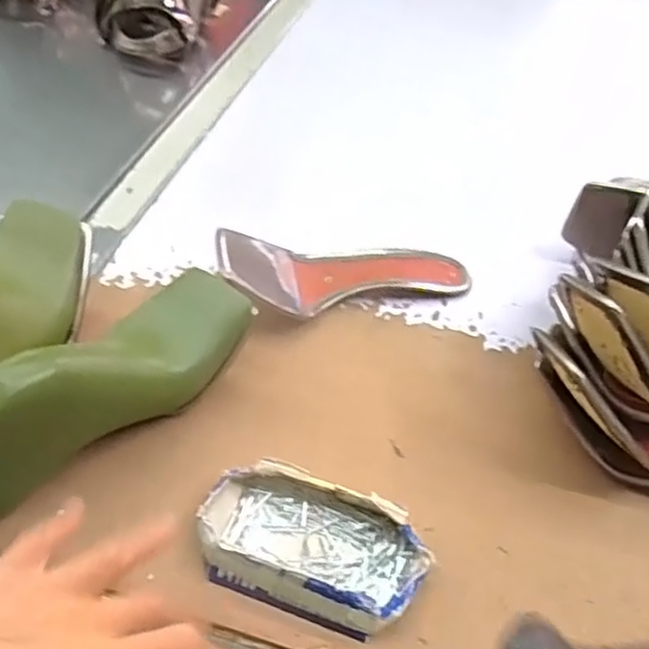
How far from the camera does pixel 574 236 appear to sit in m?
0.605

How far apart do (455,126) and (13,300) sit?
525mm

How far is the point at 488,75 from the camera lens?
91.6cm

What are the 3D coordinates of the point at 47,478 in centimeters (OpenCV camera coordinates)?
(-16.8, 9.4, 42.1)

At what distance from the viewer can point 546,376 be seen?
48.5cm

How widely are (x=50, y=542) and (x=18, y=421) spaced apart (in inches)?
3.73

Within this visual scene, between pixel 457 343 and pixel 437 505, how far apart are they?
0.507 feet

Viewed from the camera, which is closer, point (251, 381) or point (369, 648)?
point (369, 648)

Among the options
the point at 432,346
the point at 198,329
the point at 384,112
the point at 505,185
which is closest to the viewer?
the point at 198,329

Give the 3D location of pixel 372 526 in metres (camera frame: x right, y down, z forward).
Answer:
(0.030, 0.126, 0.431)

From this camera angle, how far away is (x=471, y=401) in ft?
1.697

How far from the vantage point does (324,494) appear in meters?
0.442

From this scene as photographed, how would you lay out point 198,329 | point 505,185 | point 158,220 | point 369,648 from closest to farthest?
point 369,648 → point 198,329 → point 158,220 → point 505,185

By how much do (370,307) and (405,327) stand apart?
34mm

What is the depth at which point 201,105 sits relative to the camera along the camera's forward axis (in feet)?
2.556

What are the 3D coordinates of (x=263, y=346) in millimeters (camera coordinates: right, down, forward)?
(-45, 17, 524)

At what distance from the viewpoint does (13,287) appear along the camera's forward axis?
49.7 cm

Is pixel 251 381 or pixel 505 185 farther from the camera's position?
pixel 505 185

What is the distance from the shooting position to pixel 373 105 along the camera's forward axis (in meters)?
0.817

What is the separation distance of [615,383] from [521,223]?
24.8cm

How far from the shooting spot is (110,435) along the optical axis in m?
0.446

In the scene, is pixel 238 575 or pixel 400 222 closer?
pixel 238 575

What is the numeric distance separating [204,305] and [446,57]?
60.7 cm
